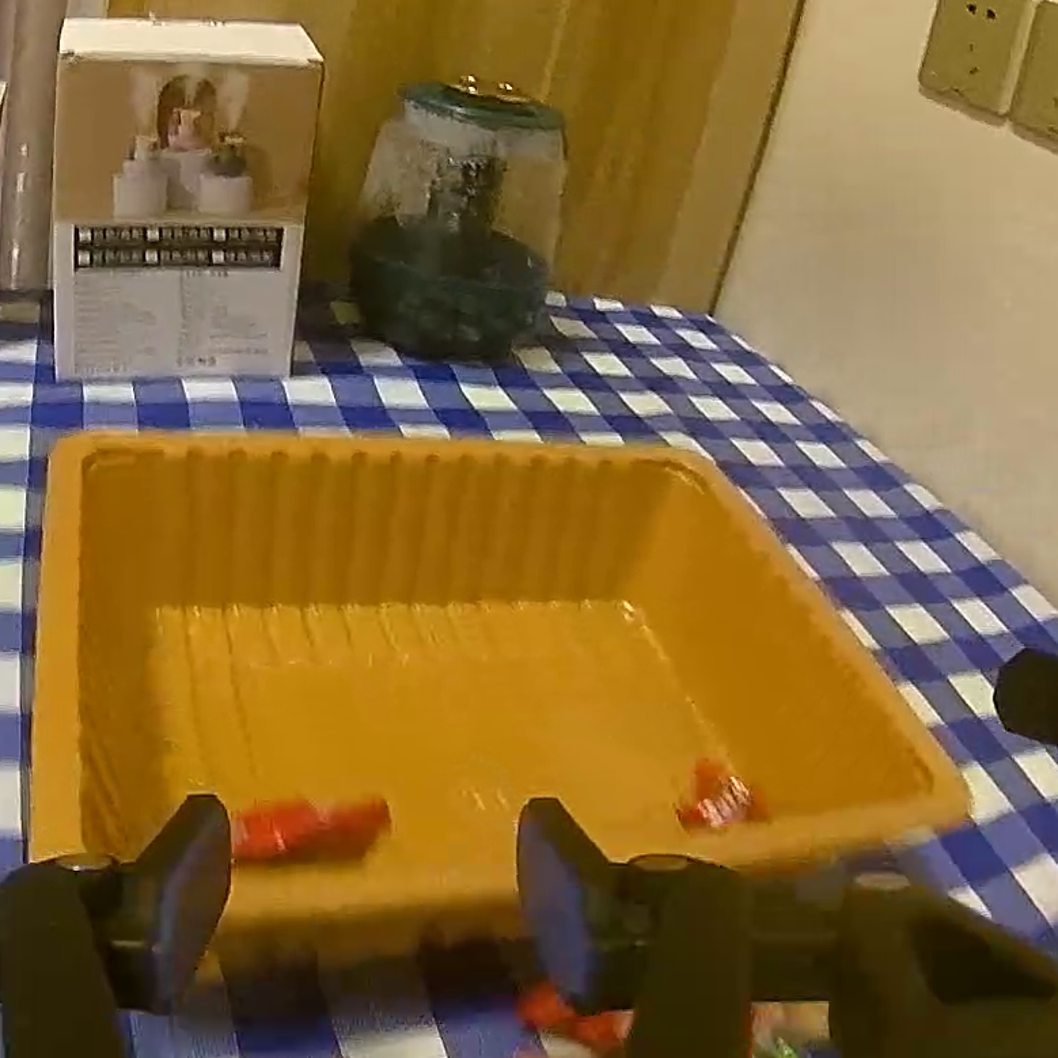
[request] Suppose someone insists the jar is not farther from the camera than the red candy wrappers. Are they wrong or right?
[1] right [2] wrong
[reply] [2]
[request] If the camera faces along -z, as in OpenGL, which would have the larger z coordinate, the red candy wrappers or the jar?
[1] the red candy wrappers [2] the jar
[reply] [1]
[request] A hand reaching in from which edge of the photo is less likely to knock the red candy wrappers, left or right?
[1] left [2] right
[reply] [2]
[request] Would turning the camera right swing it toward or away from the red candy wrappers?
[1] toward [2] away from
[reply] [2]
